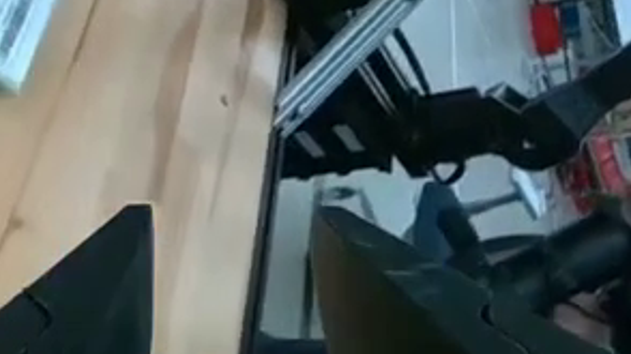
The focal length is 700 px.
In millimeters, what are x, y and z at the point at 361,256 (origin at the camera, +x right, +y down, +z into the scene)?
(5, 10, 89)

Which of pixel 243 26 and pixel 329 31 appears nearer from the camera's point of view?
pixel 243 26

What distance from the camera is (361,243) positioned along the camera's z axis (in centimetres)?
9.4

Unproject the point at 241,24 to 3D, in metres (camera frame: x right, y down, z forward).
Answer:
(-0.050, -0.103, 0.464)

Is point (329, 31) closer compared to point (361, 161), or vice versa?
point (329, 31)

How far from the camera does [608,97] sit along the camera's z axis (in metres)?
0.677

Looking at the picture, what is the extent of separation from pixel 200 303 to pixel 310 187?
205.6cm

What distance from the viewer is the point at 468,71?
4.371m

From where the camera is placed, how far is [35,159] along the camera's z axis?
0.281 metres

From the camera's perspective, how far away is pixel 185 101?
391mm

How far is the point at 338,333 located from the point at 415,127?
2.018 feet

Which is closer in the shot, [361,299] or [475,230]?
[361,299]

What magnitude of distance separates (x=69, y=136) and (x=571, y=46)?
5849 millimetres

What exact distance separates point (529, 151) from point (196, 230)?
389 mm

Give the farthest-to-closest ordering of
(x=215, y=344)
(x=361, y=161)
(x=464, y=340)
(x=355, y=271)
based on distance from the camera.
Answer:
(x=361, y=161) → (x=215, y=344) → (x=355, y=271) → (x=464, y=340)

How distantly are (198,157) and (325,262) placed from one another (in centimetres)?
30.5

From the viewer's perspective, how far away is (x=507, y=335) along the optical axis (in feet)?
0.234

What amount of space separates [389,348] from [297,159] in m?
0.624

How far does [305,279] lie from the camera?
232.8cm

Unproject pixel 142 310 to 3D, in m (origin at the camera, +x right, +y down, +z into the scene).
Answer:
(-0.022, 0.017, 0.086)

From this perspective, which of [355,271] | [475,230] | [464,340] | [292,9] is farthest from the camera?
[475,230]

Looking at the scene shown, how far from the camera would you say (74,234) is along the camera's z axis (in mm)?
299

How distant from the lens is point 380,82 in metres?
0.670
